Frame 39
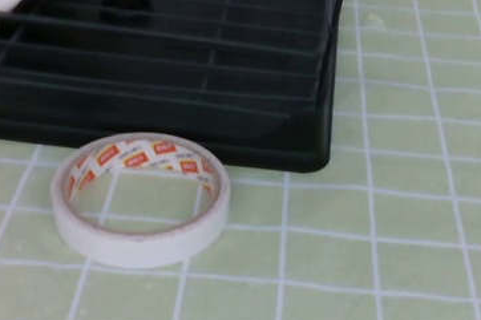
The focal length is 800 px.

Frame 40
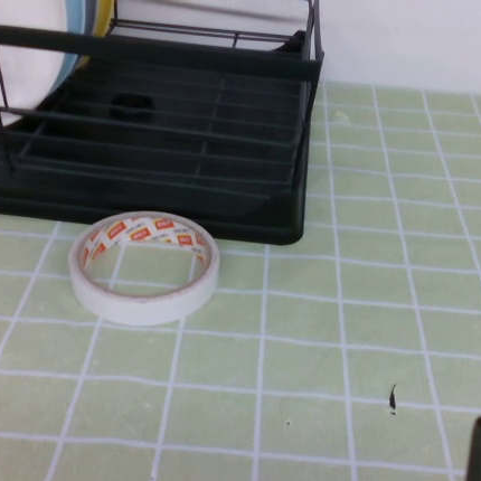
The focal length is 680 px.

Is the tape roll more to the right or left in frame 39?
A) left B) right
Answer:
A
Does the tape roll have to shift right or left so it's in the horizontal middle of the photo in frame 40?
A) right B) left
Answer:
A
